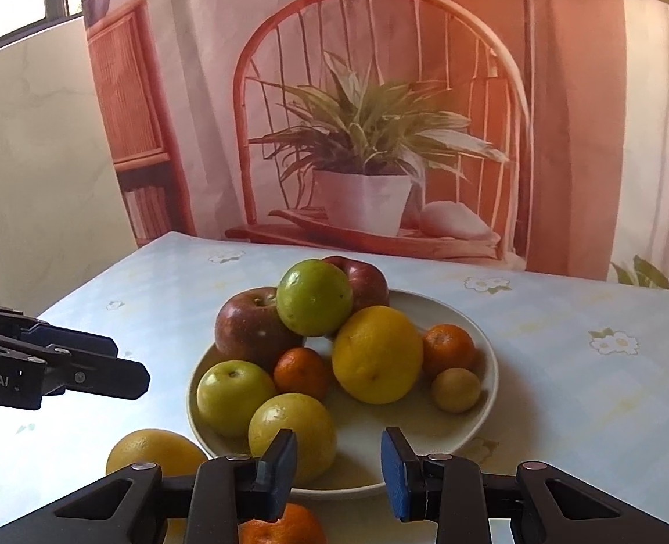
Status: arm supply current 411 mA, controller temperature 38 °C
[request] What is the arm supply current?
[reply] The arm supply current is 411 mA.
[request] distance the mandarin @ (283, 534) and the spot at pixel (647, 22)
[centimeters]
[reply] 55
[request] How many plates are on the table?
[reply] There is one plate on the table.
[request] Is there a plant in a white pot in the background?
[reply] Yes, there is.
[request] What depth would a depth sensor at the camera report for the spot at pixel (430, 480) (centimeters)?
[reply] 9
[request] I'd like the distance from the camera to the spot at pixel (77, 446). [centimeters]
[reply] 26
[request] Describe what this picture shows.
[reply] A plate of mixed fruit sits on a table with a pale patterned cloth, with black gripper fingers in front and a backdrop of a potted plant on a chair behind.
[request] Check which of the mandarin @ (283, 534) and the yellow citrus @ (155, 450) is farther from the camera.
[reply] yellow citrus
